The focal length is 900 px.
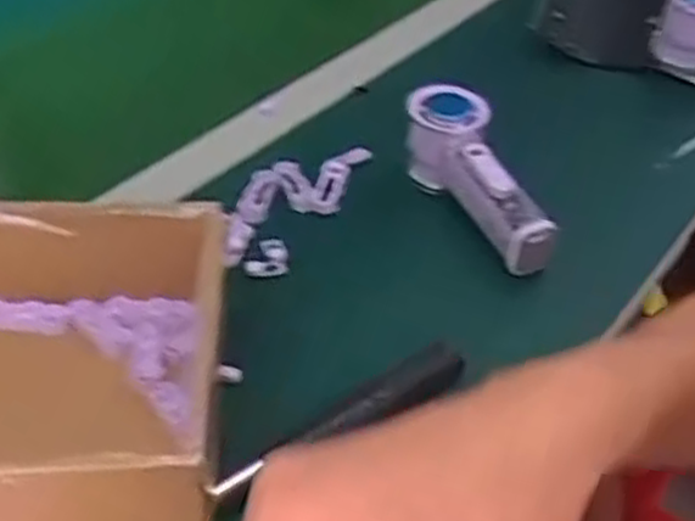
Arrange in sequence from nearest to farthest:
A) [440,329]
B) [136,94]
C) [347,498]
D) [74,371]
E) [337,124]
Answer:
[347,498] < [74,371] < [440,329] < [337,124] < [136,94]

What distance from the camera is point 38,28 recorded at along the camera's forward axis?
119.2cm

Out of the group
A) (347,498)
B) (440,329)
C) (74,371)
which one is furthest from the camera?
(440,329)

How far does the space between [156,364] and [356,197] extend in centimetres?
20.5

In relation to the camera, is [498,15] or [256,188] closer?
[256,188]

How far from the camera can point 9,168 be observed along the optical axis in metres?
1.356

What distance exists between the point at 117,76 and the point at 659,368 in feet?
3.788

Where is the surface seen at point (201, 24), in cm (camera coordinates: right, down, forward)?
(-20.3, -33.1, 131.1)

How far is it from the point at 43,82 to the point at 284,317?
829mm

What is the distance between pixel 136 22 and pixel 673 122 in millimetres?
764

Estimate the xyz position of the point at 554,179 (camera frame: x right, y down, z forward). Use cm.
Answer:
(19.8, -7.7, 85.0)

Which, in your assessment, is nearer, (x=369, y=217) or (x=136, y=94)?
(x=369, y=217)

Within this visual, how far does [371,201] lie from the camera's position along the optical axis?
642mm

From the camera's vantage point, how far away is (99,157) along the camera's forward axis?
1.435m

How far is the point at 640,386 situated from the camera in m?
0.280

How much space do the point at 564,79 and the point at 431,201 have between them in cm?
19.7

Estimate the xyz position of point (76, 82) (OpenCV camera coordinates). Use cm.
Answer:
(-37.1, -24.5, 129.9)

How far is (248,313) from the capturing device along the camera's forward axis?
582 millimetres

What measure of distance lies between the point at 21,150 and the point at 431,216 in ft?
2.859

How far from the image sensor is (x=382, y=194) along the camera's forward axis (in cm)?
64.9

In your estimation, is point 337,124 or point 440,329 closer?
point 440,329

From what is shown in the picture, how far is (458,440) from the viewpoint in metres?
0.250

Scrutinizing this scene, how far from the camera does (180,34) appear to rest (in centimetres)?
131.2
